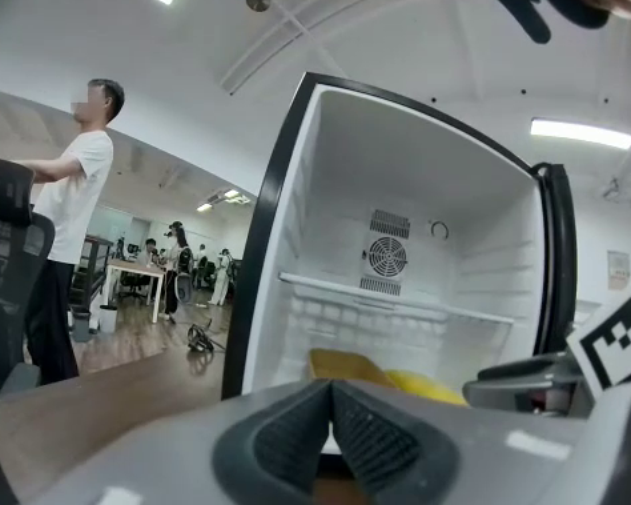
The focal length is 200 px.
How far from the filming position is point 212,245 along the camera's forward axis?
4124 mm

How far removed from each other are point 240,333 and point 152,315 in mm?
3611

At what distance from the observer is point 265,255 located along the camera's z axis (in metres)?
0.185

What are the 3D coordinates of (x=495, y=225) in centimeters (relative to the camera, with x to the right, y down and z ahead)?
(34.1, -6.1, 30.5)

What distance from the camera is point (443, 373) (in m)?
0.337

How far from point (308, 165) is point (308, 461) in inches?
11.17

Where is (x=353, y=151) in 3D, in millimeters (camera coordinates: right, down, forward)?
(59, -164, 309)

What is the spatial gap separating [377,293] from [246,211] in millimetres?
4521

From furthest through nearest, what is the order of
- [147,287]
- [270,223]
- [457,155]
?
[147,287]
[457,155]
[270,223]

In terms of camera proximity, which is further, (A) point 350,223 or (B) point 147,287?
(B) point 147,287

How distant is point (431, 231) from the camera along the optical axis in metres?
0.418

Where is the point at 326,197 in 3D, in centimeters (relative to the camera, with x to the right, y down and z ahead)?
(2.3, -11.4, 41.4)

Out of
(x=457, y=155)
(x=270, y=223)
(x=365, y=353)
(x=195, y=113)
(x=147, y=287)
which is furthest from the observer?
(x=147, y=287)

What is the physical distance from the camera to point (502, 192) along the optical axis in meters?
0.274

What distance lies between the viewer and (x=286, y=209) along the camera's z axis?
0.198 meters

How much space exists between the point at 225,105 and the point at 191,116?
591mm

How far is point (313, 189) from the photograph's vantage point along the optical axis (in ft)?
1.275

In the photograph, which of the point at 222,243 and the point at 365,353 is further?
the point at 222,243

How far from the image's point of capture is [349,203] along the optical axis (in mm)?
418

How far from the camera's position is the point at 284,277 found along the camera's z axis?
21.8cm

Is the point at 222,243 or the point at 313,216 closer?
the point at 313,216

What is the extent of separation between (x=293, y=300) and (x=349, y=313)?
0.114 meters

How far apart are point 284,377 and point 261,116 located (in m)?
3.785
